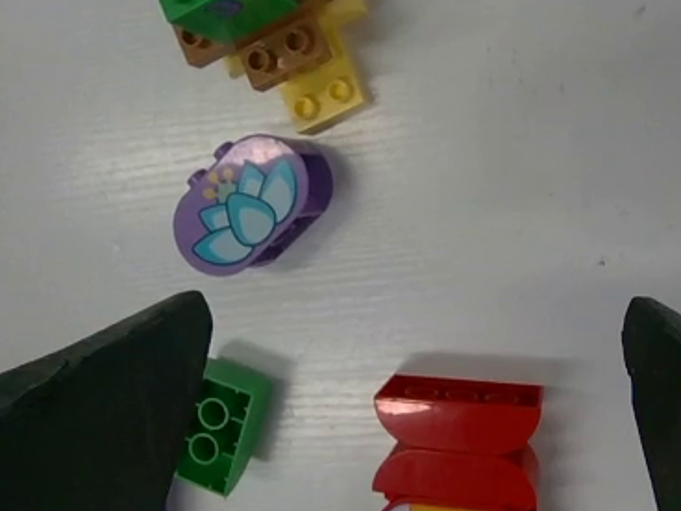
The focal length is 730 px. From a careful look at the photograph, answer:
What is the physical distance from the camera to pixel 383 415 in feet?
0.920

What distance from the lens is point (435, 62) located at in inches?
11.48

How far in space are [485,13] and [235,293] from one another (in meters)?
0.160

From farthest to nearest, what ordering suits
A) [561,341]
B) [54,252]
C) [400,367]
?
[54,252] > [400,367] > [561,341]

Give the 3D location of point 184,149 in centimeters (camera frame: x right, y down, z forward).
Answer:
(-6.8, -4.7, 32.9)

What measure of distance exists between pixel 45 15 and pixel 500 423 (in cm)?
26.9

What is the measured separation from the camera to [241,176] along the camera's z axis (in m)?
0.288

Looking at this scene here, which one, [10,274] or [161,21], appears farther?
[10,274]

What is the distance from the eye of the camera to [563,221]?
11.12 inches

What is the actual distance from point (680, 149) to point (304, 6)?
153 millimetres

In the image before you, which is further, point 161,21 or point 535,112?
point 161,21

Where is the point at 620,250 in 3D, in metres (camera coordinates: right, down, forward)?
(0.111, -0.002, 0.277)

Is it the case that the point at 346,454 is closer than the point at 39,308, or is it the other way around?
the point at 346,454

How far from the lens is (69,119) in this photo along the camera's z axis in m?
0.344

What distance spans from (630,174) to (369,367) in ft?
0.441

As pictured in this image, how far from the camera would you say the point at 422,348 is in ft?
1.002

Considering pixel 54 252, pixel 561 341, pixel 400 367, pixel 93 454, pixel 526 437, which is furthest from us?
pixel 54 252

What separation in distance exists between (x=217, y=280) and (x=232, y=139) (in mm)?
62

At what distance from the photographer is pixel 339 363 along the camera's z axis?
317mm

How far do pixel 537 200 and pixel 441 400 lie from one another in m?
0.088

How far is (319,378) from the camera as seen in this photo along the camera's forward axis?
0.321 metres

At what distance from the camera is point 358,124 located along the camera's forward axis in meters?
0.304

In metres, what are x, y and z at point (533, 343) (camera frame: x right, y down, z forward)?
(0.079, 0.036, 0.291)
